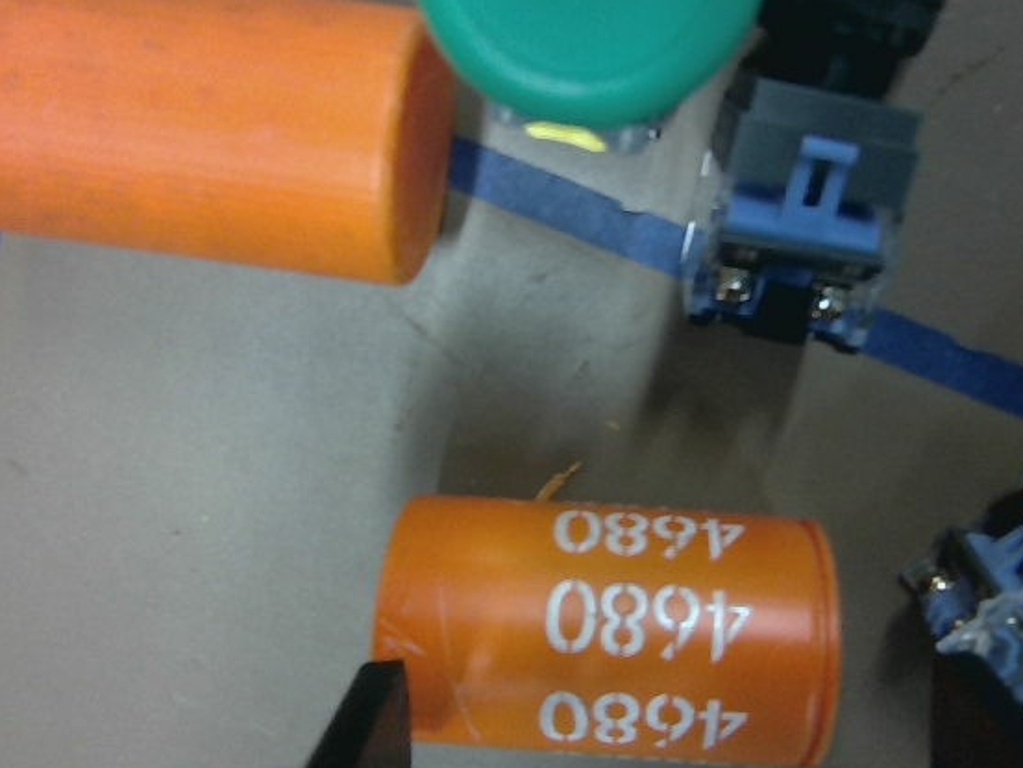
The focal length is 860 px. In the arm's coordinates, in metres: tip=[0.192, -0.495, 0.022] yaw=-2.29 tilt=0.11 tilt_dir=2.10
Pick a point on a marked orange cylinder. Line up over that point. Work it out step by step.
Marked orange cylinder: pixel (609, 633)
Going straight down, the gripper lands at: (661, 675)
Offset right in the picture ≈ -0.009 m
Offset up in the picture ≈ 0.018 m
Picture right, in the arm's axes = (cos(yaw), sin(yaw)) = (cos(-2.29), sin(-2.29)) = (-0.659, -0.752)
Picture up, in the arm's axes = (-sin(yaw), cos(yaw)) = (0.752, -0.659)
Move = offset right · picture right + offset up · picture up = -0.009 · (-0.659, -0.752) + 0.018 · (0.752, -0.659) = (0.019, -0.005) m
New position = tip + move = (0.192, -0.495) + (0.019, -0.005) = (0.211, -0.500) m
Distance to move = √(0.019² + (-0.005)²) = 0.01965 m
Already lined up (within 0.02 m)? 0.01965 < 0.02, so yes
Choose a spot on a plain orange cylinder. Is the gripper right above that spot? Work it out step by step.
Plain orange cylinder: pixel (202, 113)
Going straight down, the gripper lands at: (661, 675)
Offset right in the picture ≈ -0.066 m
Offset up in the picture ≈ 0.101 m
Picture right, in the arm's axes = (cos(yaw), sin(yaw)) = (cos(-2.29), sin(-2.29)) = (-0.659, -0.752)
Picture up, in the arm's axes = (-sin(yaw), cos(yaw)) = (0.752, -0.659)
Move = offset right · picture right + offset up · picture up = -0.066 · (-0.659, -0.752) + 0.101 · (0.752, -0.659) = (0.119, -0.017) m
New position = tip + move = (0.192, -0.495) + (0.119, -0.017) = (0.311, -0.512) m
Distance to move = √(0.119² + (-0.017)²) = 0.120 m
Lined up (within 0.02 m)? 0.120 ≥ 0.02, so no
